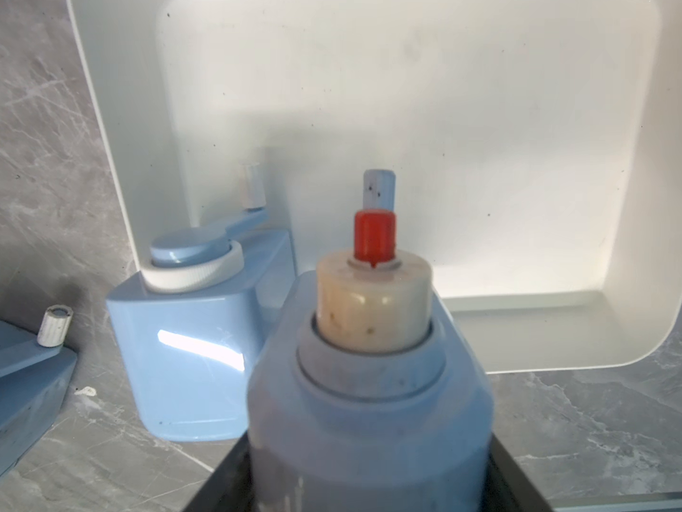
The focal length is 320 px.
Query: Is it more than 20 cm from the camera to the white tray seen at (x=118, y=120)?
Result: No.
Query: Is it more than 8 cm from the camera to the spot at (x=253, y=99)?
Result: Yes.
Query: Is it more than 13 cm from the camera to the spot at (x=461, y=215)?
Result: Yes.
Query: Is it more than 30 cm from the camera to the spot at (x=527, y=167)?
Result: No.
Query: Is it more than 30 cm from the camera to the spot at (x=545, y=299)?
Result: No.
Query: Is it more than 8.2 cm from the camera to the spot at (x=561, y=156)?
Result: Yes.
